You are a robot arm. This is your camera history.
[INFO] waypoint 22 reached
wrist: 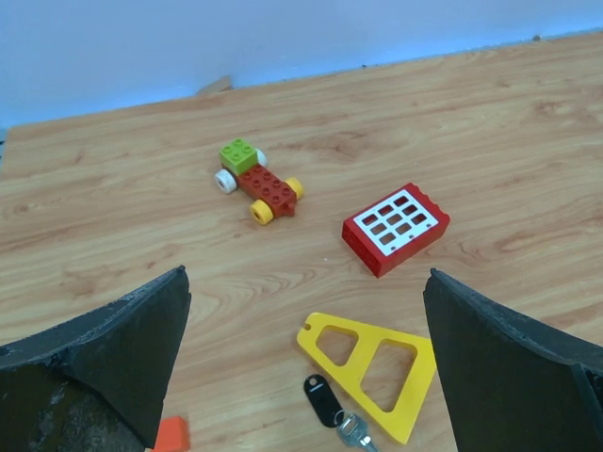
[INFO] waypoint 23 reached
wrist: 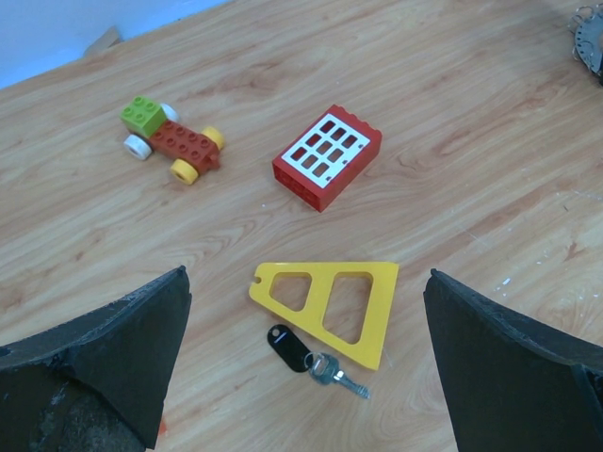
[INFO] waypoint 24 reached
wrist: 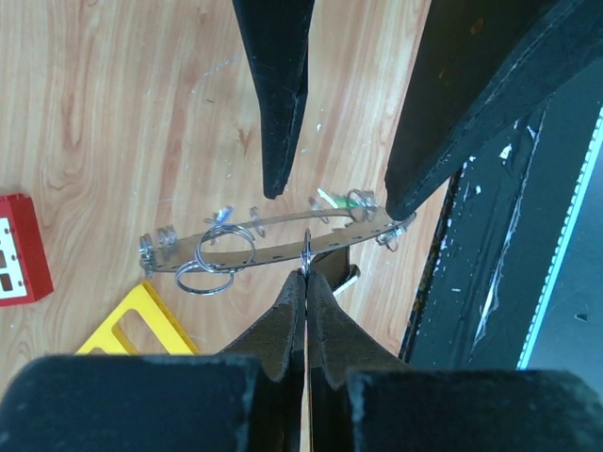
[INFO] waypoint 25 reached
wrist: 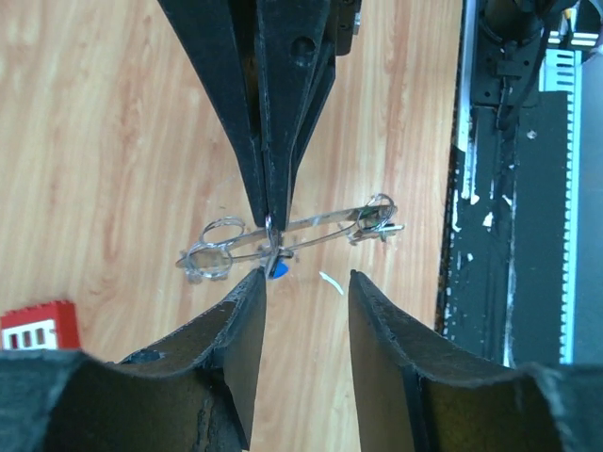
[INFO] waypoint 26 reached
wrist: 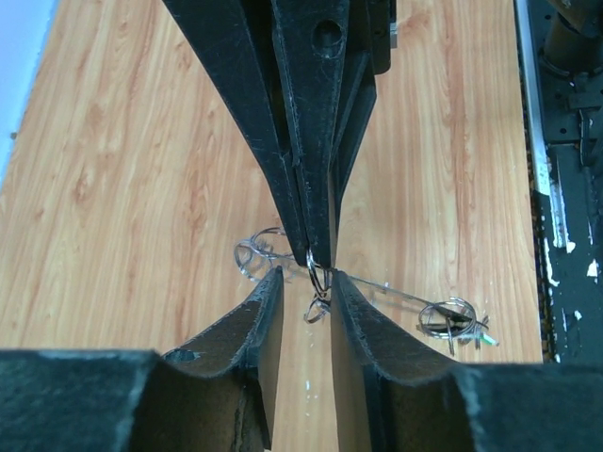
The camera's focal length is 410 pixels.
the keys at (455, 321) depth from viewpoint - 14.9 inches
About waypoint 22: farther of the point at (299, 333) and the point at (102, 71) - the point at (102, 71)
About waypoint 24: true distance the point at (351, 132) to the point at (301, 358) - 13.2 inches
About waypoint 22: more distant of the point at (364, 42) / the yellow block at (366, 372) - the point at (364, 42)
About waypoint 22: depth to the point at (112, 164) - 20.5 inches
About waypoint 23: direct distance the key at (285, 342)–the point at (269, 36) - 15.2 inches
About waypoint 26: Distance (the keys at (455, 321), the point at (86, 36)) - 27.2 inches
